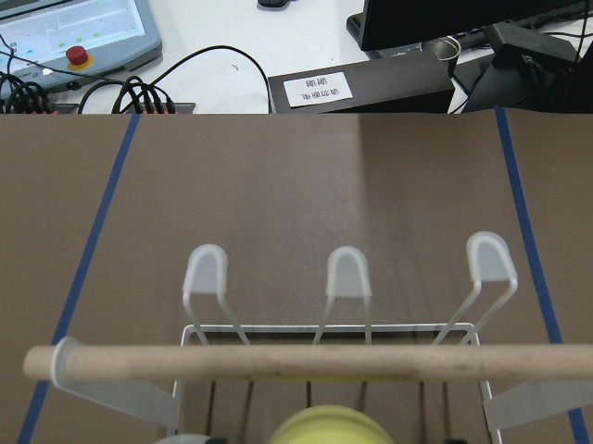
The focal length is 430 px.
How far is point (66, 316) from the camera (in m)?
0.36
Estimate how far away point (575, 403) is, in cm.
20.0
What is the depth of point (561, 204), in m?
0.40
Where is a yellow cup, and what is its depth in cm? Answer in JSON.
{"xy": [321, 425], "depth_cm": 17.4}
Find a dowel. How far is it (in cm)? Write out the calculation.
Location: (91, 363)
Edges: (329, 346), (329, 380)
Span in pixels = 380 − 346 = 34 px
Actual span ≈ 1.3 cm
Depth = focal length × actual span ÷ span in pixels = 430 × 1.3 ÷ 34 = 16.4 cm
